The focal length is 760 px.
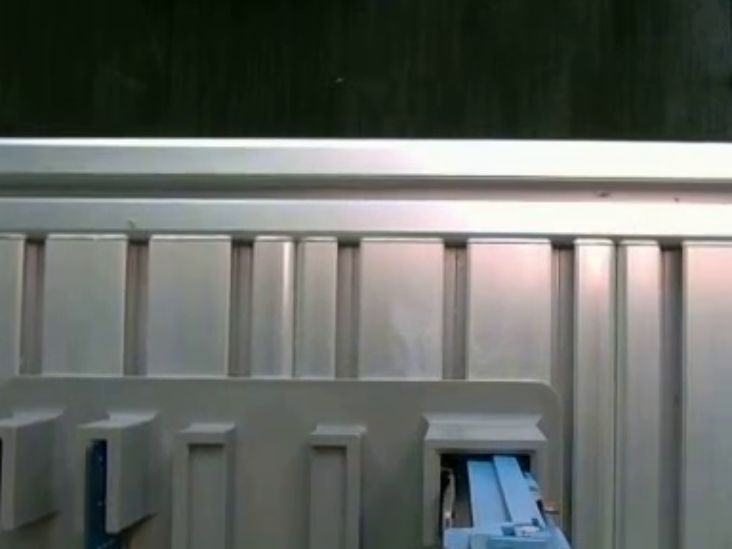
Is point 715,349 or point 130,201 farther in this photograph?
point 130,201

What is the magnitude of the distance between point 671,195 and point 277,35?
0.963 m

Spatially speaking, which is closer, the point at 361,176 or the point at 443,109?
the point at 361,176

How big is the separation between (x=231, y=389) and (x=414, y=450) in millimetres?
69

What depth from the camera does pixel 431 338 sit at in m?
0.276

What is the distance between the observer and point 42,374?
29.3cm

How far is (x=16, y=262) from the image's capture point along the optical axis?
0.981 feet

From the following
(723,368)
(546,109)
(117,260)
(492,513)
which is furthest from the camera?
(546,109)

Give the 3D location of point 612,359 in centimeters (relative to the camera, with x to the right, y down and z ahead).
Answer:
(9.0, 3.1, 26.7)

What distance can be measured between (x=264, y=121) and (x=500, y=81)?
0.350 metres

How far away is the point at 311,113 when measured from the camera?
1.129 metres

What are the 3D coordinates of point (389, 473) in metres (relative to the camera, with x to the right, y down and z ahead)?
(0.009, 0.071, 0.266)

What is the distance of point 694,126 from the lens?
105.2 cm

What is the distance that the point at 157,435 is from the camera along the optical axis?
277 mm

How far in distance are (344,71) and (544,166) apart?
35.24 inches

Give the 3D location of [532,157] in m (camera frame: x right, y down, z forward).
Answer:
(0.062, -0.043, 0.276)

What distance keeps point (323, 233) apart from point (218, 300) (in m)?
0.046

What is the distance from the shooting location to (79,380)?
28.6 cm

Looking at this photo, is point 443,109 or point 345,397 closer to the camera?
point 345,397

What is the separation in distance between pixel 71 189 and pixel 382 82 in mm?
865

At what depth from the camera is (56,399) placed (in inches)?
11.25

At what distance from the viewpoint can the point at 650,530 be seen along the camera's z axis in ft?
0.854

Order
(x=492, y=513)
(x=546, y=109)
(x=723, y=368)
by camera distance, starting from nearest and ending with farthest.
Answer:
1. (x=492, y=513)
2. (x=723, y=368)
3. (x=546, y=109)
